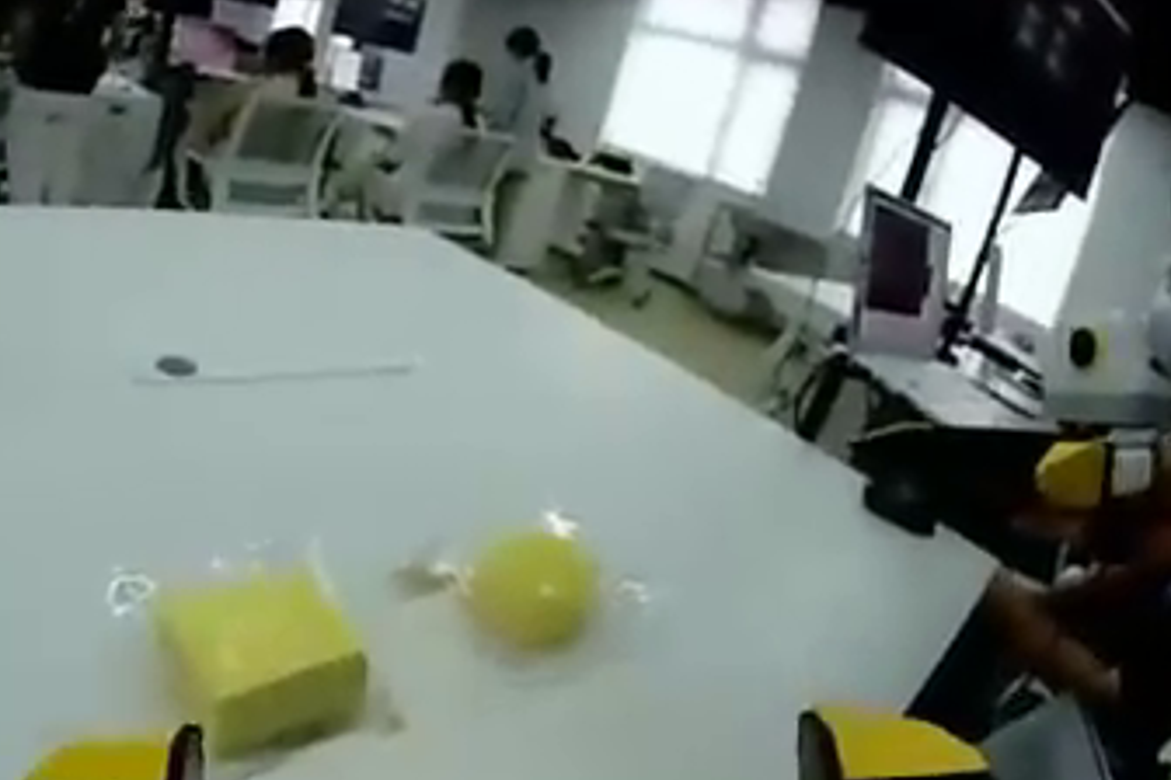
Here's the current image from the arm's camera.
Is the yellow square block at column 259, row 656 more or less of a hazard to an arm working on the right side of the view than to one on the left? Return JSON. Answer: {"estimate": "less"}
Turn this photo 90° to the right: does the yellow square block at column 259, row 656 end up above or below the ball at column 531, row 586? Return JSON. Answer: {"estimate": "above"}
